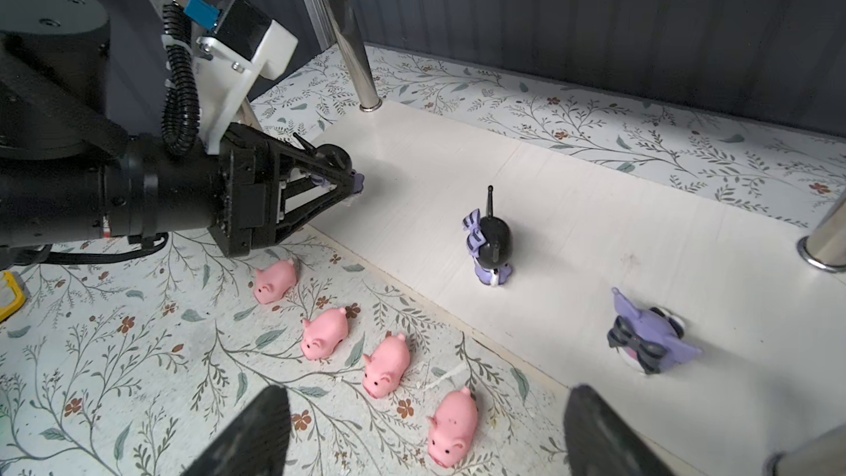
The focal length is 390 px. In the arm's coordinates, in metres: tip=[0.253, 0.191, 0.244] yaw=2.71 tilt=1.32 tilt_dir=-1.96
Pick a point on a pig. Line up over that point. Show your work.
Pig: pixel (388, 362)
Going straight down, the gripper lands: below the image
Gap right in the image: about -0.062 m
Gap up in the image: about 0.112 m
Image right, in the arm's axes = (cos(yaw), sin(yaw)) = (cos(2.71), sin(2.71)) = (-0.908, 0.418)
Image up, in the arm's axes = (-sin(yaw), cos(yaw)) = (-0.418, -0.908)
Move = gap right * image right + gap up * image up = -0.062 * (-0.908, 0.418) + 0.112 * (-0.418, -0.908) = (0.009, -0.128) m
New position = tip + move = (0.253, 0.191) + (0.009, -0.128) = (0.262, 0.063) m
Distance to move = sqrt(0.009^2 + (-0.128)^2) = 0.128 m
Lined up already (within 0.02 m)? 0.128 >= 0.02, so no
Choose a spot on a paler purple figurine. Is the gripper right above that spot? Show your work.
Paler purple figurine: pixel (646, 333)
Going straight down, the gripper lands: below the image
Gap right in the image: about 0.111 m
Gap up in the image: about 0.077 m
Image right, in the arm's axes = (cos(yaw), sin(yaw)) = (cos(2.71), sin(2.71)) = (-0.908, 0.418)
Image up, in the arm's axes = (-sin(yaw), cos(yaw)) = (-0.418, -0.908)
Move = gap right * image right + gap up * image up = 0.111 * (-0.908, 0.418) + 0.077 * (-0.418, -0.908) = (-0.133, -0.024) m
New position = tip + move = (0.253, 0.191) + (-0.133, -0.024) = (0.120, 0.167) m
Distance to move = sqrt((-0.133)^2 + (-0.024)^2) = 0.135 m
Lined up (within 0.02 m)? 0.135 >= 0.02, so no
